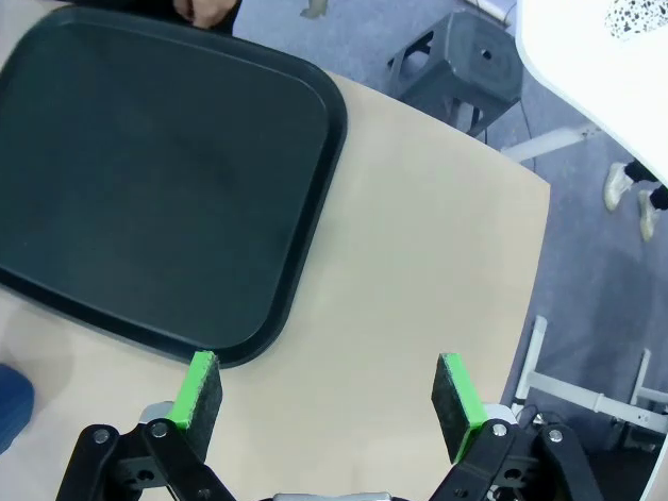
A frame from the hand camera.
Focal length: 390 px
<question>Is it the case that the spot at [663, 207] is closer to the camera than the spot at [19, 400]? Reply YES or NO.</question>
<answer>NO</answer>
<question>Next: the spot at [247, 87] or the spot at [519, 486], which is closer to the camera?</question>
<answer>The spot at [519, 486] is closer.</answer>
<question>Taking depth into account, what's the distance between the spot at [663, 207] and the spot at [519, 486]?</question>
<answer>Around 204.9 centimeters.</answer>
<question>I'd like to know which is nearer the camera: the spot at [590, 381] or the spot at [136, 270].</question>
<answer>It's the spot at [136, 270].</answer>
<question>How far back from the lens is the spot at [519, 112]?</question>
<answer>Close to 143.2 centimeters.</answer>
